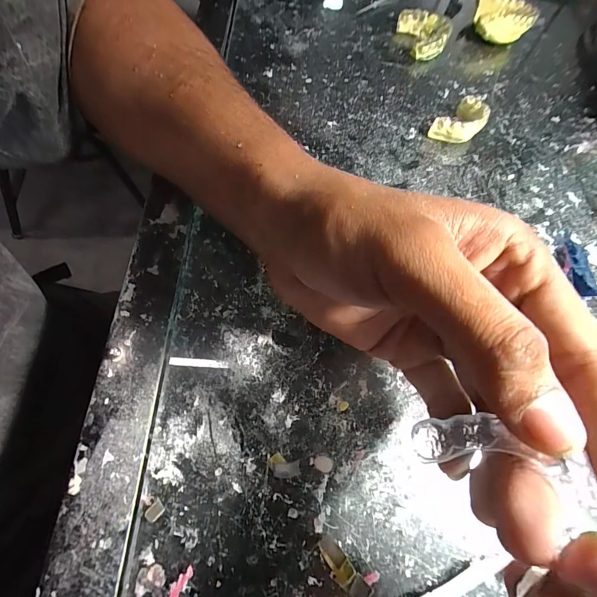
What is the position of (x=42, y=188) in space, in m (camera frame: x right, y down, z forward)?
(-0.877, -0.376, 1.105)

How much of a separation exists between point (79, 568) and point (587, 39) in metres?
0.60

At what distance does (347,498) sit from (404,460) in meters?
0.03

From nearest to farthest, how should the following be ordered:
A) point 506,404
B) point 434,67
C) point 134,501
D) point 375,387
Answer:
1. point 506,404
2. point 134,501
3. point 375,387
4. point 434,67

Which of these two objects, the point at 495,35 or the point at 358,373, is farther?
the point at 495,35

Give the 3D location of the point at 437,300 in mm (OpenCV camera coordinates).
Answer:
(39, 1, 100)

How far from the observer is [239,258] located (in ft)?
0.69

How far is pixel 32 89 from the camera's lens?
18.6cm

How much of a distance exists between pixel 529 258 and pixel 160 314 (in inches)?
6.71

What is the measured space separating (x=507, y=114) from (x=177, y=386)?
34.0 cm

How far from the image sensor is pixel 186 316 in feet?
0.61

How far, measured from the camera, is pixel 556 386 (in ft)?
0.32

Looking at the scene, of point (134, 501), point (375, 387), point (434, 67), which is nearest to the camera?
point (134, 501)

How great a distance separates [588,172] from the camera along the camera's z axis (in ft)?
0.94

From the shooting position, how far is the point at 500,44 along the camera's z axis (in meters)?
0.36

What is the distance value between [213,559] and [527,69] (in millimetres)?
464

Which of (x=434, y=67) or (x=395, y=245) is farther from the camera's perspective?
(x=434, y=67)

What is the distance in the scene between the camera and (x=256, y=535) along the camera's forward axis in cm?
14.8

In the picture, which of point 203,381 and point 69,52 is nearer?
point 203,381

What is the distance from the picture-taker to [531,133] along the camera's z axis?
0.30 m

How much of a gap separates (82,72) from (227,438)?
23.8 cm

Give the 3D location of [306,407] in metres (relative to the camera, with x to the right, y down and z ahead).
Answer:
(0.003, 0.056, 0.175)

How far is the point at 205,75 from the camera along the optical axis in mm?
174
